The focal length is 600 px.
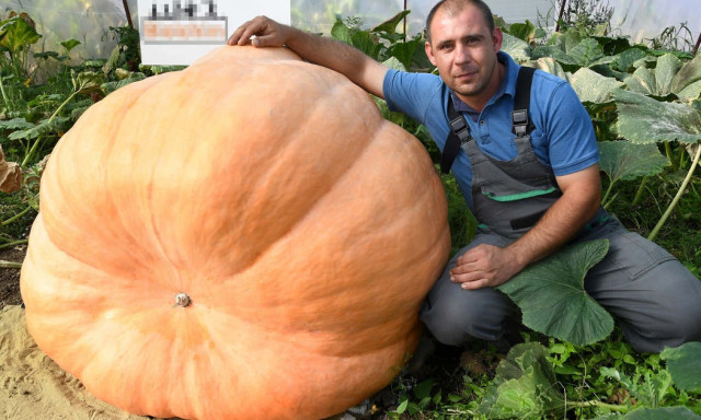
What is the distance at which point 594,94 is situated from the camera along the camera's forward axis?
10.3ft

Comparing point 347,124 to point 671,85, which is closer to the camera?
point 347,124

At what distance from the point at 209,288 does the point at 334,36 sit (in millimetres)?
2553

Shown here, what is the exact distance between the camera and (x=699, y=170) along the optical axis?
3.49 m

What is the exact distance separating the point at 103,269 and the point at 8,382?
0.76 m

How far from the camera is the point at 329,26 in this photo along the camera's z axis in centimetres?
745

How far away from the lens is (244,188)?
1.74 metres

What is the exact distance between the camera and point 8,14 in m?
6.04

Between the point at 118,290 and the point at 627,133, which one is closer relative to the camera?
the point at 118,290

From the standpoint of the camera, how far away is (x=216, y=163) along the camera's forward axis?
173 centimetres

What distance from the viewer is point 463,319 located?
2.08 m

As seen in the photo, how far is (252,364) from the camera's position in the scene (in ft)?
6.10

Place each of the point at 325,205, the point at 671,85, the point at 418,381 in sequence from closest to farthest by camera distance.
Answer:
1. the point at 325,205
2. the point at 418,381
3. the point at 671,85

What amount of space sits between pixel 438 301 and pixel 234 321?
0.69 metres

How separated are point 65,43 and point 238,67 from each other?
4.14 meters

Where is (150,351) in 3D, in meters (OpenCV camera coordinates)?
(-0.63, 0.45, 1.90)

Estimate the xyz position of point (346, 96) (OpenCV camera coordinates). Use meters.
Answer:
(-0.01, -0.39, 2.05)

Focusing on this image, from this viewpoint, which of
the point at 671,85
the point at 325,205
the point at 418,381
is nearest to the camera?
the point at 325,205

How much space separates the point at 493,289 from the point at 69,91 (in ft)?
14.7

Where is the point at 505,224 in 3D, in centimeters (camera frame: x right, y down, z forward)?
(62, 6, 240)

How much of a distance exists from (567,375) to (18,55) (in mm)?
5622

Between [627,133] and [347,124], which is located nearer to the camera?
[347,124]

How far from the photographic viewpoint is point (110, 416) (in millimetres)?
2123
